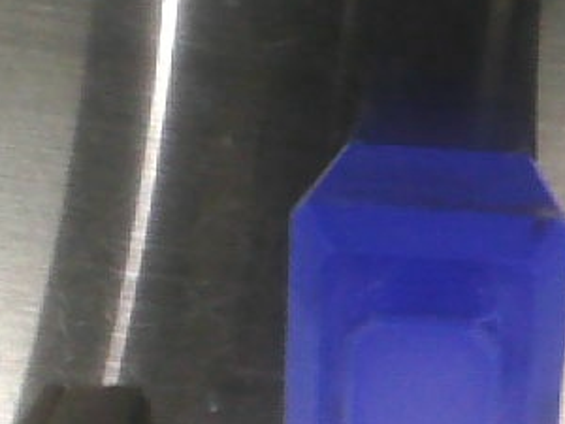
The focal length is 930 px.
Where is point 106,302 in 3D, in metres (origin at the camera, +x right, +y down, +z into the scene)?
(-0.040, 0.021, 0.223)

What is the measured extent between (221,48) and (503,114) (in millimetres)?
63

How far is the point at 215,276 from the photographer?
0.217m

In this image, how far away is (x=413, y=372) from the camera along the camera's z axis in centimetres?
14.1

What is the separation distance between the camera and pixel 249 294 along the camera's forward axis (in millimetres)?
217

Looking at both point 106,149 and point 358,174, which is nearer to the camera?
point 358,174

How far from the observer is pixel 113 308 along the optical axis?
223 millimetres

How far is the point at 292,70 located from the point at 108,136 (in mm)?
44

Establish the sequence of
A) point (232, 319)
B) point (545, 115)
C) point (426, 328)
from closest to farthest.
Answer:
1. point (426, 328)
2. point (545, 115)
3. point (232, 319)

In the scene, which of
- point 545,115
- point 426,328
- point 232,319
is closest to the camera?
point 426,328

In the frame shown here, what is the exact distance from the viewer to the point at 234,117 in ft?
0.687

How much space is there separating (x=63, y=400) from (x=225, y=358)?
0.377 ft

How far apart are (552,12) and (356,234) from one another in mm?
82

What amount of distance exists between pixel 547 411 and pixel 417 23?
92 millimetres

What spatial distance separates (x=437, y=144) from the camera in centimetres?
20.3

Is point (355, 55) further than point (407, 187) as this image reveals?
Yes

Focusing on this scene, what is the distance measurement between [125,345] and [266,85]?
0.069 metres

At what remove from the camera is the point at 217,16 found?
205mm

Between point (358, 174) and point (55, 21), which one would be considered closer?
point (358, 174)

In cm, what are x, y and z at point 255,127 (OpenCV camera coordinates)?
(-0.6, -1.9, 20.9)

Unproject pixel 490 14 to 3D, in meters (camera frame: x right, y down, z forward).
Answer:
(0.044, -0.042, 0.195)

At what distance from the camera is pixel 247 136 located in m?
0.210

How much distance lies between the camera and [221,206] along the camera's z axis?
0.214 m
